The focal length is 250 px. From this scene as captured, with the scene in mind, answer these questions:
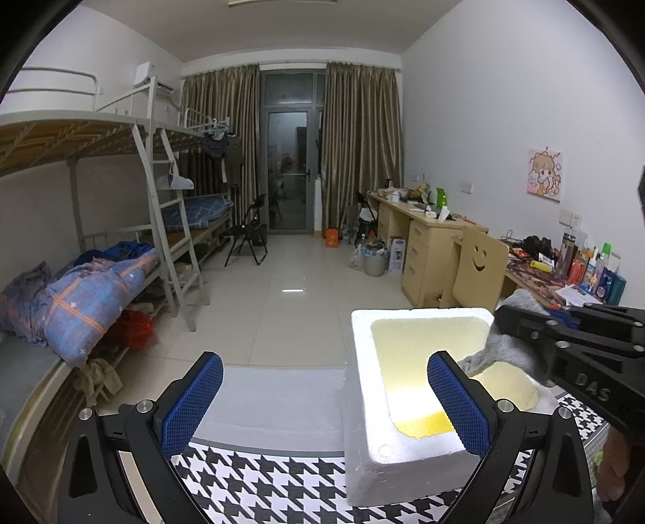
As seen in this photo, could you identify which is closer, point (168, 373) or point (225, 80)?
point (168, 373)

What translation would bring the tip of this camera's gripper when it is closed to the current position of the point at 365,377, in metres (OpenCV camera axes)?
(0.032, 0.040, 0.051)

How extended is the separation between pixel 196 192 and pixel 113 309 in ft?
9.783

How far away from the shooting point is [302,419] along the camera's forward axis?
1.002 feet

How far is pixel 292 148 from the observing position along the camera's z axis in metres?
3.288

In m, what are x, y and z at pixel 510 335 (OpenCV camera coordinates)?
(0.124, 0.036, 0.128)

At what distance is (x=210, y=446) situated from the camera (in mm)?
248

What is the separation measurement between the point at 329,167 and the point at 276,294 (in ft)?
6.851

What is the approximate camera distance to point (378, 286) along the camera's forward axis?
2320mm

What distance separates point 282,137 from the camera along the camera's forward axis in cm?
320.1

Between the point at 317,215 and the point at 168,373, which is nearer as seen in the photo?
the point at 168,373

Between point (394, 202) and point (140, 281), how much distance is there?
7.802ft

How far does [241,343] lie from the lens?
1.542 metres

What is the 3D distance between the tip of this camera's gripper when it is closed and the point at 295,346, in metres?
1.485

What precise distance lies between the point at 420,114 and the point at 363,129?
881 mm

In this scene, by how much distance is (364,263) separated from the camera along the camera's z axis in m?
2.507

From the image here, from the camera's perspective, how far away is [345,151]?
3176mm

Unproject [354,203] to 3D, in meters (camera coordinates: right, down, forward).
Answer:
(0.397, -1.009, 3.131)

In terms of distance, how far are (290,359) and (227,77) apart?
380.0 cm

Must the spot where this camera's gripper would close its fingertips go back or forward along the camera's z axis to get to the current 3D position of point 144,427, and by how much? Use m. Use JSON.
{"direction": "back", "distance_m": 0.078}

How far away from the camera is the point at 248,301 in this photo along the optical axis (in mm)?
2029

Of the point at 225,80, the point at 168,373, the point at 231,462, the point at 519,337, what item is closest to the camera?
the point at 519,337

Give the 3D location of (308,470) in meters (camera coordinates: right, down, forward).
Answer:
(-0.019, 0.228, 0.234)

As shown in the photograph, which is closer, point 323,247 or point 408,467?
point 408,467

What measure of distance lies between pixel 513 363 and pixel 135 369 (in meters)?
1.745

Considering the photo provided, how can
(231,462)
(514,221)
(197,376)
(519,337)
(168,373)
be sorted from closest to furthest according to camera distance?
1. (197,376)
2. (519,337)
3. (231,462)
4. (168,373)
5. (514,221)

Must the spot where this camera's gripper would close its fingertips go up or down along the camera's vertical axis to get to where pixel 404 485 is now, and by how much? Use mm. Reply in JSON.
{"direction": "down", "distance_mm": 138}
